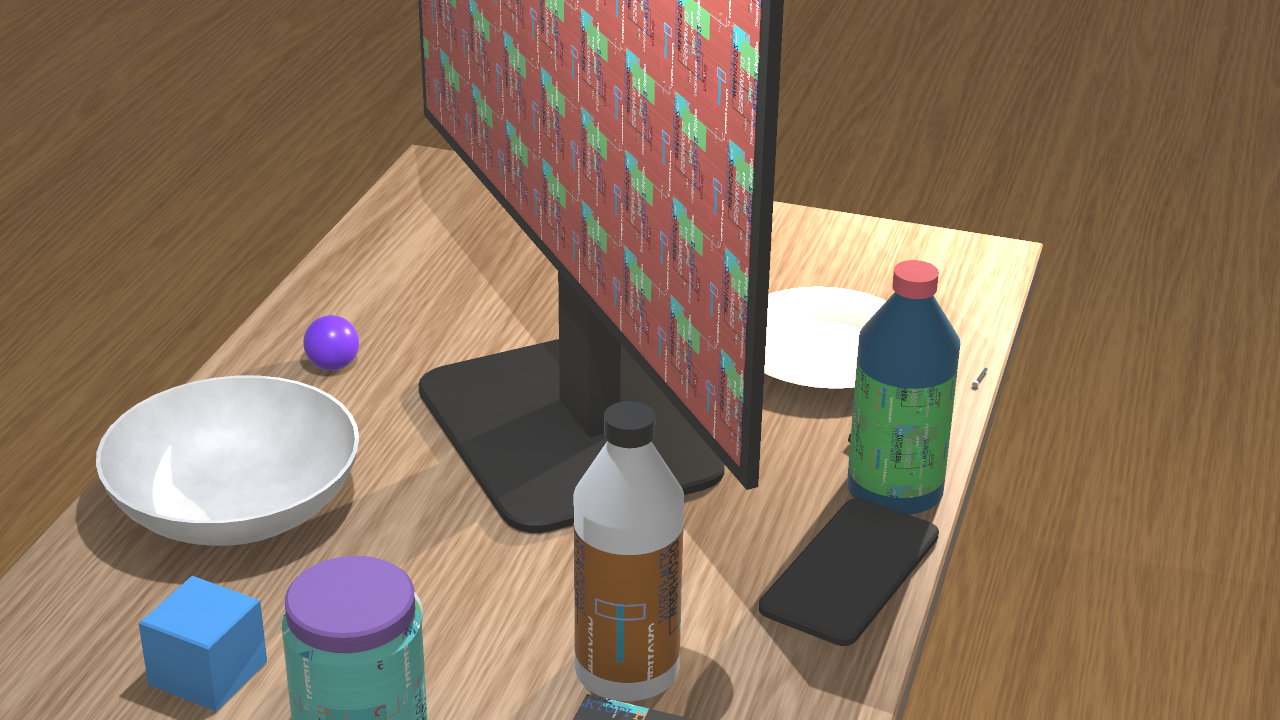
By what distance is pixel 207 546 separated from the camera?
1371mm

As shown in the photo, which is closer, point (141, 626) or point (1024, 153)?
point (141, 626)

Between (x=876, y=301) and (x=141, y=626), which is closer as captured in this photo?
(x=141, y=626)

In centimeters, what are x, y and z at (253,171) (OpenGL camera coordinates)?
(-74.9, 36.5, -389.3)

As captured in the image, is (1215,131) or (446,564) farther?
(1215,131)

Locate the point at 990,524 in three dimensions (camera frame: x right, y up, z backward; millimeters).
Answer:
(516, -242, -2959)

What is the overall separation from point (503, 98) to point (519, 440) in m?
0.248

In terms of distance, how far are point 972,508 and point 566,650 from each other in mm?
1792

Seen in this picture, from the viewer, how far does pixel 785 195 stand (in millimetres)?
3833

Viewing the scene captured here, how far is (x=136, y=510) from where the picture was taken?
1.322 metres

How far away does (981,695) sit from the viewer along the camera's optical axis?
2.642 m

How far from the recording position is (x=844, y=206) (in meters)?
3.798

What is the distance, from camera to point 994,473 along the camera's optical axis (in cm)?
306.8

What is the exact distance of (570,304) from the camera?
144.4cm

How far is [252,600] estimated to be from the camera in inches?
48.85

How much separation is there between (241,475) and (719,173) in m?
0.482

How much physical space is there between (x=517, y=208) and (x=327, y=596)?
1.342 ft
